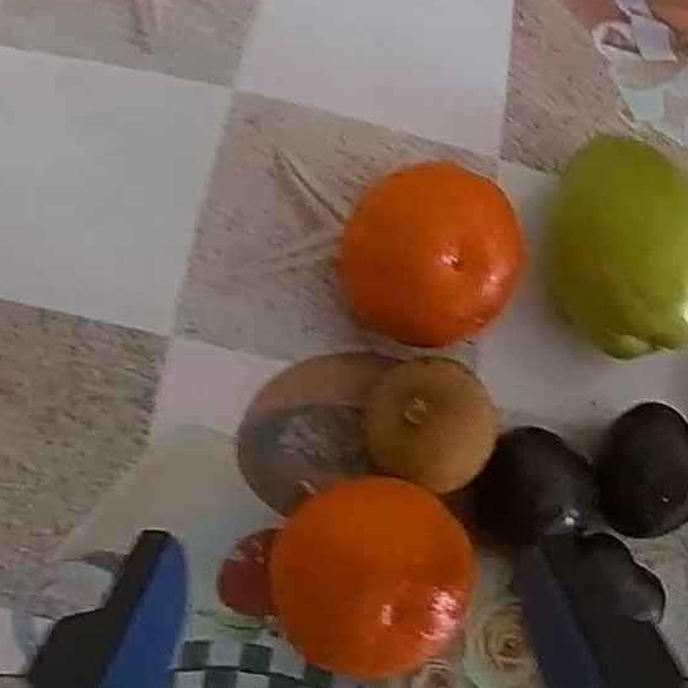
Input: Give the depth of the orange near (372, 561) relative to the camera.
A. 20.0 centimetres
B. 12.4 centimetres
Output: B
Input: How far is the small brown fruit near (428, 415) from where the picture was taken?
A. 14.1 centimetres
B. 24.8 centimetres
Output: A
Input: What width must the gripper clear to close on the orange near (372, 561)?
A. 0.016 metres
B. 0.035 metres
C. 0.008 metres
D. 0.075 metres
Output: B
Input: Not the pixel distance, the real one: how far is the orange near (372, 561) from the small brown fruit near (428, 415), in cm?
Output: 3.0 centimetres
